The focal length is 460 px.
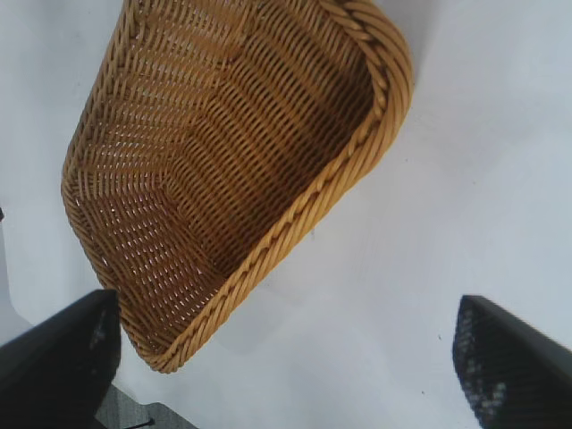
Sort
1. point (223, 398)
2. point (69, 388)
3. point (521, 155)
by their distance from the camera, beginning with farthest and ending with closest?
point (223, 398), point (521, 155), point (69, 388)

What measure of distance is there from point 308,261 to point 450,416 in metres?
0.131

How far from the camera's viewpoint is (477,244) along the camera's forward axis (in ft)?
0.847

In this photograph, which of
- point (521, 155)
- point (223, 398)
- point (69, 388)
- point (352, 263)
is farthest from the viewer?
point (223, 398)

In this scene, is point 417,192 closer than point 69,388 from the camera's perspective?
No

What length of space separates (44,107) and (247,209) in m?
0.337

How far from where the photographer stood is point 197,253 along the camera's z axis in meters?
0.388

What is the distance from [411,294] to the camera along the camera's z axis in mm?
286

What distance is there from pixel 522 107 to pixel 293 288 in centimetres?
19.2

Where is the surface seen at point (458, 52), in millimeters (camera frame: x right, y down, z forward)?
(93, -84, 254)

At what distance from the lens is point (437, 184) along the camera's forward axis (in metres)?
0.268

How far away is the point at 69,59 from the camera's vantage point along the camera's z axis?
1.642 ft

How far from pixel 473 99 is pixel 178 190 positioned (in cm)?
25.1

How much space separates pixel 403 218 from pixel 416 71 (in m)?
0.087

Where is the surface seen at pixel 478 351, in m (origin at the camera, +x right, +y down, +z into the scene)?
(0.045, 0.035, 0.109)

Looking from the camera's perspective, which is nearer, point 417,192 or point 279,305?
point 417,192

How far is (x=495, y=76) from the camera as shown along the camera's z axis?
244 mm

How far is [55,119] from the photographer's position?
0.533 meters

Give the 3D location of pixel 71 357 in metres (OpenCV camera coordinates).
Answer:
(-0.045, 0.032, 0.096)

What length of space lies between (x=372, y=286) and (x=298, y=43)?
171mm

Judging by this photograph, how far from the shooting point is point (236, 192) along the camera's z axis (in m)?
0.364

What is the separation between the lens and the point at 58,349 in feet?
0.298

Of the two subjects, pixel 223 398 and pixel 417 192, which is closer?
pixel 417 192
